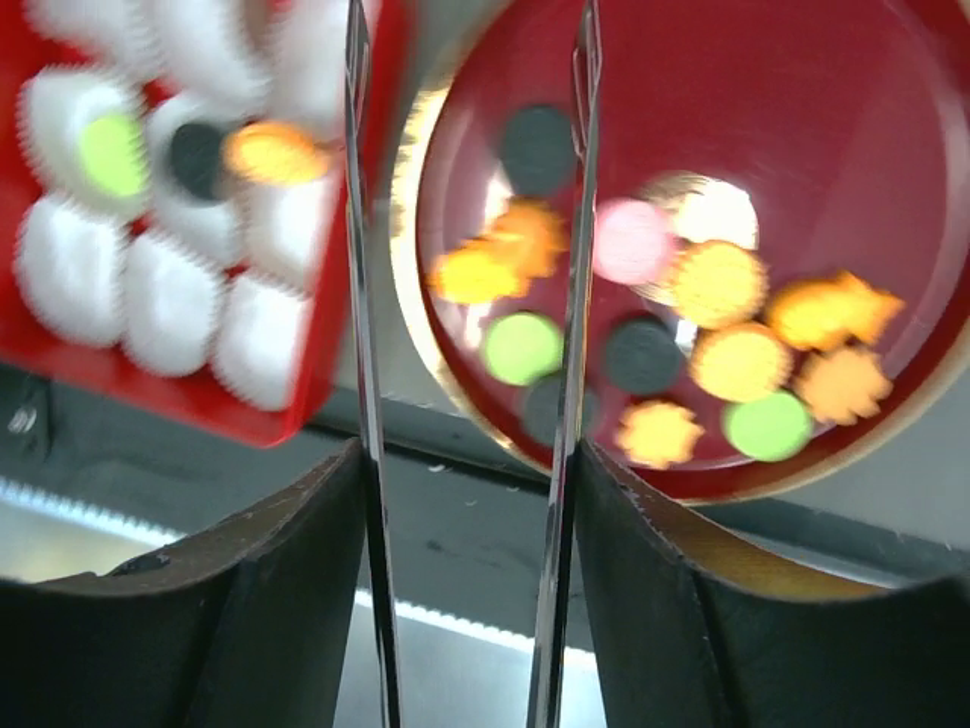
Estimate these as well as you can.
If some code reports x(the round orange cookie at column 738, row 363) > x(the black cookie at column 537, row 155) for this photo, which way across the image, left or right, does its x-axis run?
right

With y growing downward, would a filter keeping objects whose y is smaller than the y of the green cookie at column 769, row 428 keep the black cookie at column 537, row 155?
yes

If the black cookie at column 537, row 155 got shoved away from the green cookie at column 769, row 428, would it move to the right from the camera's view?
no

